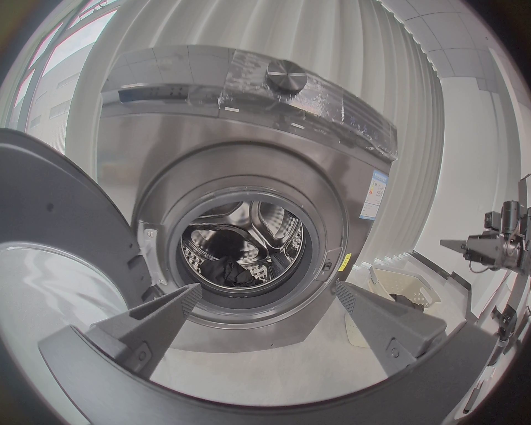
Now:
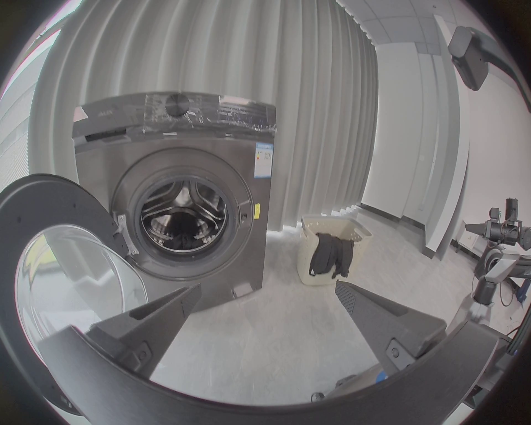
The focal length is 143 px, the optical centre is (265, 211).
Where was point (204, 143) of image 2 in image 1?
[314, 150]
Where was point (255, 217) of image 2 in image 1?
[340, 269]
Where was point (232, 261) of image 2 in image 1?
[288, 315]
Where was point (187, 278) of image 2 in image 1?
[224, 324]
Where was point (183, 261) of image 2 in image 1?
[226, 305]
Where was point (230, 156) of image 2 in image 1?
[342, 181]
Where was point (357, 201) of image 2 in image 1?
[410, 248]
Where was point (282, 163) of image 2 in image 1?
hidden
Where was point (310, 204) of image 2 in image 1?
[368, 246]
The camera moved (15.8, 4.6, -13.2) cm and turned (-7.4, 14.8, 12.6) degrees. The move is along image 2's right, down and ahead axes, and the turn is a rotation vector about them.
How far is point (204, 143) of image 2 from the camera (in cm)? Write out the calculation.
Same point in image 1: (314, 150)
Lens distortion: too large to triangulate
Depth: about 33.8 cm
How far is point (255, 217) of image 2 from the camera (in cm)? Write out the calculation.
Same point in image 1: (340, 269)
Lens distortion: too large to triangulate
Depth: about 52.0 cm
